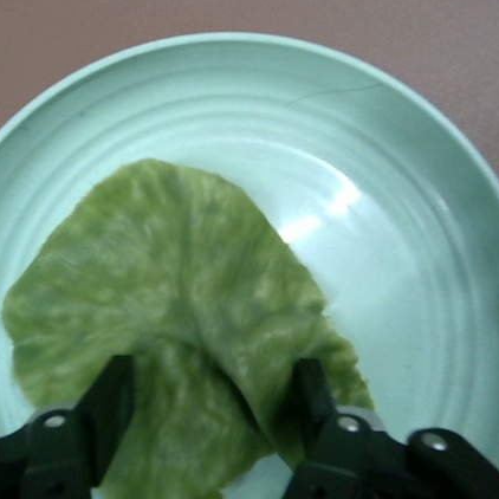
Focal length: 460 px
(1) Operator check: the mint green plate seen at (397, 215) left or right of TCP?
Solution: right
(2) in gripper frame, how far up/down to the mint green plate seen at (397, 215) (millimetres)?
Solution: 63 millimetres up
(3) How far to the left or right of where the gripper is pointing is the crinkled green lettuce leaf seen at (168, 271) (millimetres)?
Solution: 15 millimetres to the left
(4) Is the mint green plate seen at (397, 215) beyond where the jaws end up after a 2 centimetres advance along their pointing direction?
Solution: nope
